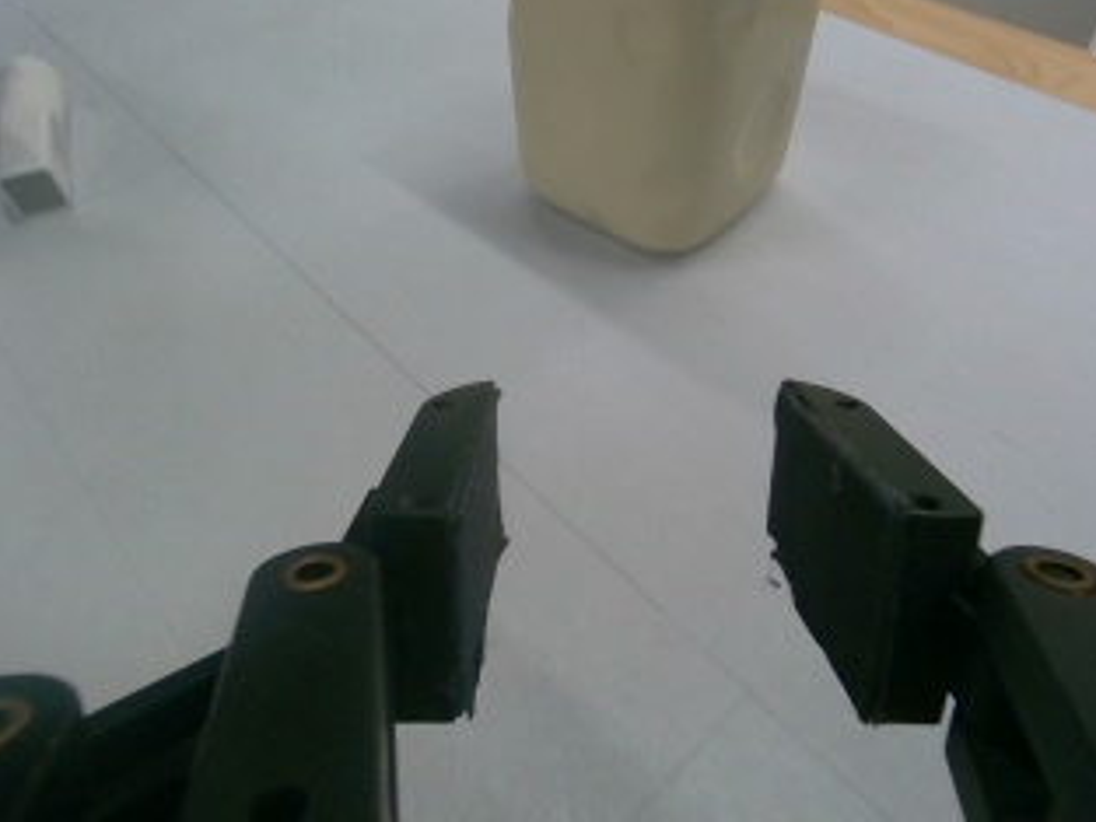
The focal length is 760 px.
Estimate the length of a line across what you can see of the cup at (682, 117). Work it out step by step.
Physical span ≈ 9.3 cm
Edge pixels: (516, 117), (793, 117)
Apparent span = 793 - 516 = 277 px
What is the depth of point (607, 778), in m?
0.163
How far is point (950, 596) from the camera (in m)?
0.074
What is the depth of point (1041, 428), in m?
0.219
